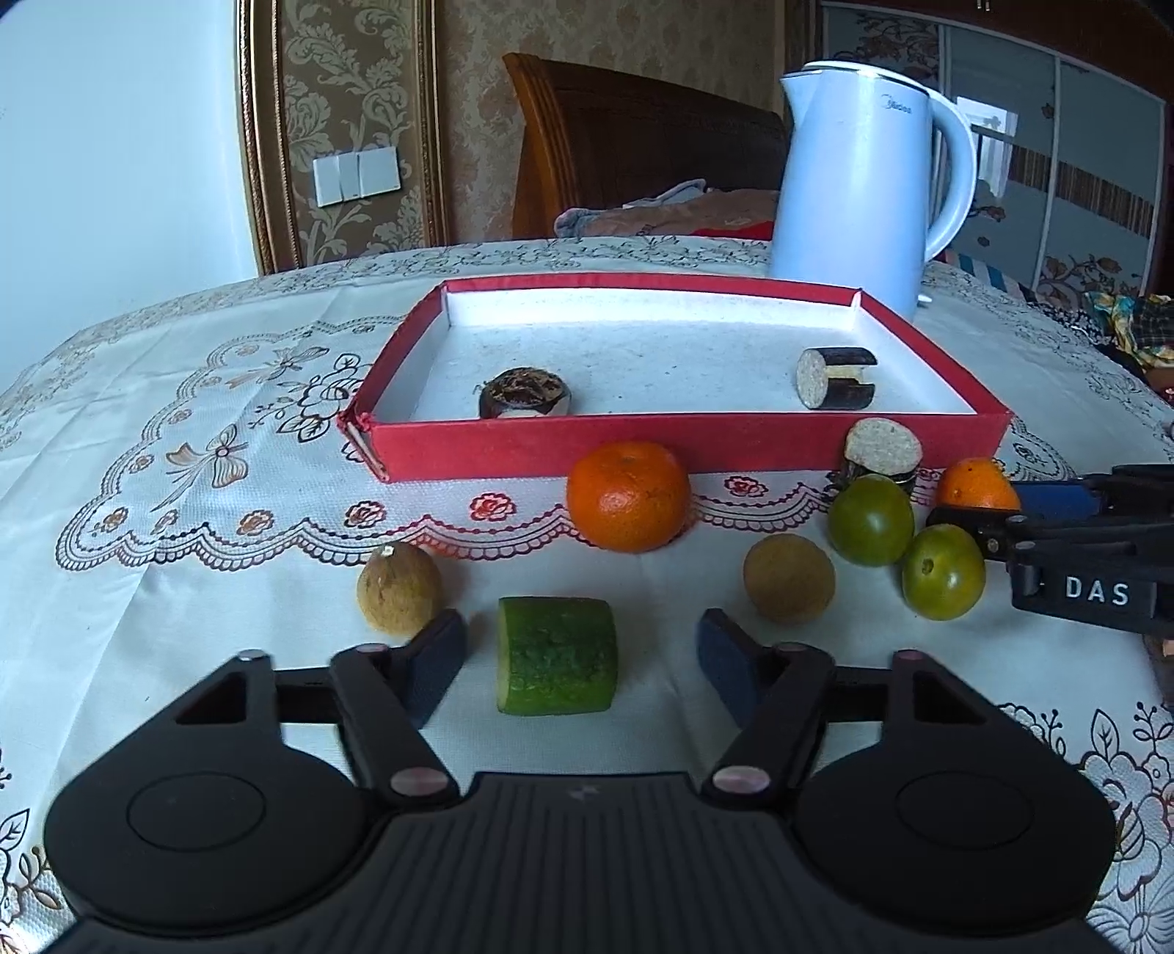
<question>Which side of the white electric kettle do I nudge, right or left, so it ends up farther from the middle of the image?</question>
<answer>Left</answer>
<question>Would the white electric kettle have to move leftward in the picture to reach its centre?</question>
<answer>Yes</answer>
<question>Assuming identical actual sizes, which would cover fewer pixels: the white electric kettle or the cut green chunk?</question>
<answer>The white electric kettle</answer>
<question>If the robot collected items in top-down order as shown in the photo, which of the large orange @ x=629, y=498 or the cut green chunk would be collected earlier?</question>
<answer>The large orange</answer>
